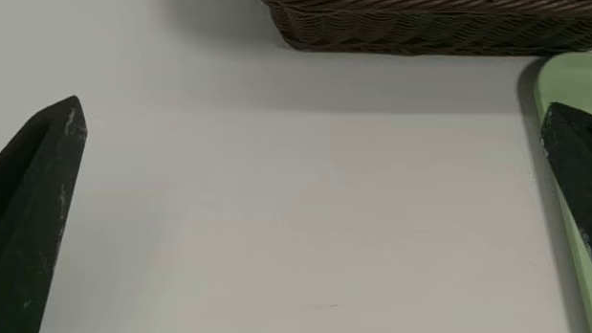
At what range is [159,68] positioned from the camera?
1.385ft

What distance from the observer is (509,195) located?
398mm

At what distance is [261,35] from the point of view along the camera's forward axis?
44.1 centimetres

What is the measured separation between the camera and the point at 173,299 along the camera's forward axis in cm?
35.2

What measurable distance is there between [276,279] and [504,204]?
5.97 inches

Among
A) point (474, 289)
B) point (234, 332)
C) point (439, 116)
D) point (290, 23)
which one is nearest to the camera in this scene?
point (234, 332)

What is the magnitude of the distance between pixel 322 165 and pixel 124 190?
0.13 meters

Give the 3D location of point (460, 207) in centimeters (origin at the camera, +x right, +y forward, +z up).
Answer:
(10.2, 39.2, -2.5)

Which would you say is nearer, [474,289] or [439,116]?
[474,289]

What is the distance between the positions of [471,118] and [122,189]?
0.23 m

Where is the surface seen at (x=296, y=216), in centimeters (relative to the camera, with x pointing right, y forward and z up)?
(0.0, 38.0, -3.0)

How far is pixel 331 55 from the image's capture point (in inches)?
17.19

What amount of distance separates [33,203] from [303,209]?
0.29m

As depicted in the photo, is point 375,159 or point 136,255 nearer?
point 136,255

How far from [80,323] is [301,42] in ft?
0.74

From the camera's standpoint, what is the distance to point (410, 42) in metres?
0.42

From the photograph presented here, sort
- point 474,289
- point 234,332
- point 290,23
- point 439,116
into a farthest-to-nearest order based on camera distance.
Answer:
point 439,116, point 290,23, point 474,289, point 234,332

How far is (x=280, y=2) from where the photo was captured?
339mm

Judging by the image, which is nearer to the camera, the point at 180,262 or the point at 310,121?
the point at 180,262

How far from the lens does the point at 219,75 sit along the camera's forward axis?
42.3cm

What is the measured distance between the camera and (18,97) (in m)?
0.40

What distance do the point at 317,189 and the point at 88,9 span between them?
0.711 feet

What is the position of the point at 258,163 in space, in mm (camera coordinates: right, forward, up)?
(-24, 395, 2)
